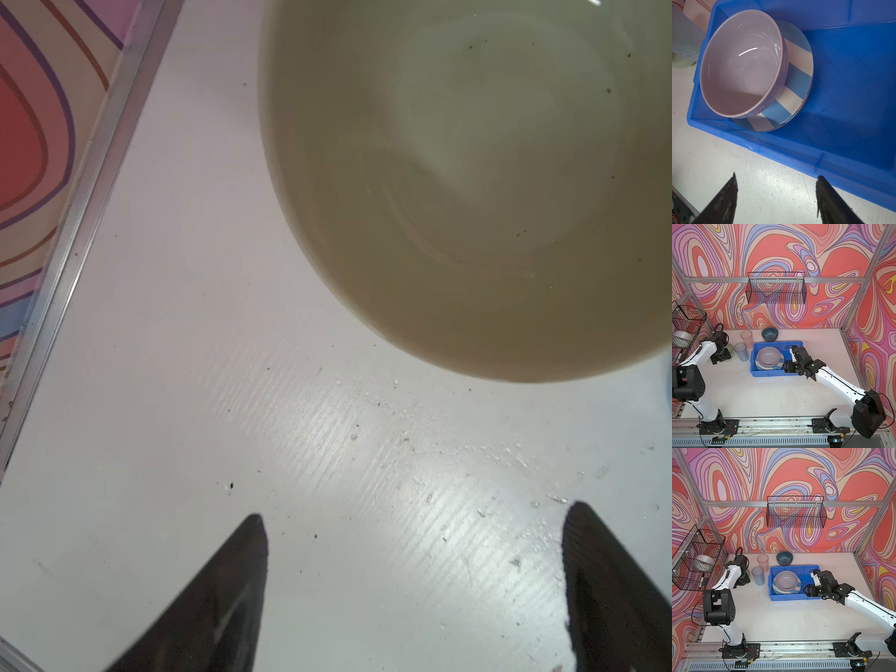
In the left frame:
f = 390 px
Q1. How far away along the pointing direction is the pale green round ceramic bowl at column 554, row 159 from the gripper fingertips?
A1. 11.6 centimetres

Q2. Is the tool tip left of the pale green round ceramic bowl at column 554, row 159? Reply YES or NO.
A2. YES

